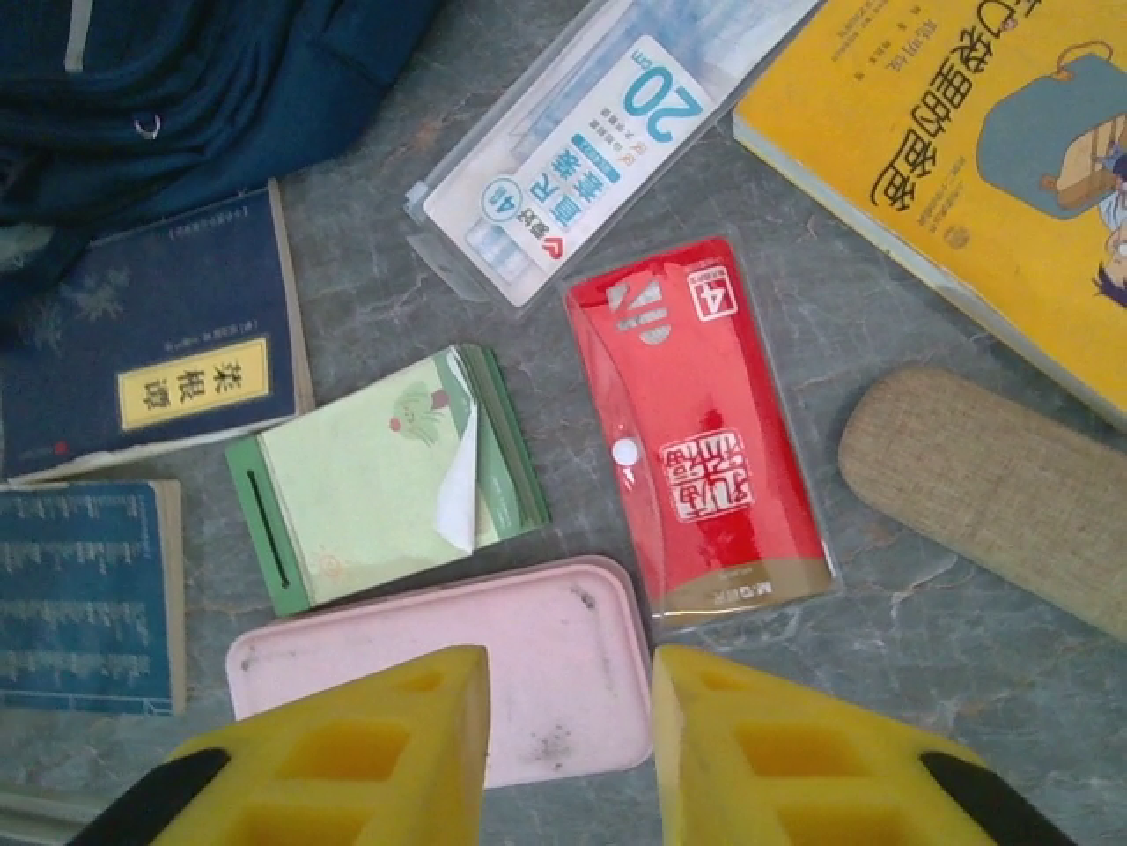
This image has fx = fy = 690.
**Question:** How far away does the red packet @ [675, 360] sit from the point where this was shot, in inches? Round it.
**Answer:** 12 in

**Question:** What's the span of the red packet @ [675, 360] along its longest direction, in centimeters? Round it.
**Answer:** 16 cm

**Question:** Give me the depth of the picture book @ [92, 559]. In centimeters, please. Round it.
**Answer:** 37 cm

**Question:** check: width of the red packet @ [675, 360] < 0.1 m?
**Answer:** yes

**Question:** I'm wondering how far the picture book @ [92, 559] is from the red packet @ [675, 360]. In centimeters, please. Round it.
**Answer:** 33 cm

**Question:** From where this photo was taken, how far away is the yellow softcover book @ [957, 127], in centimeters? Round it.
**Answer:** 27 cm

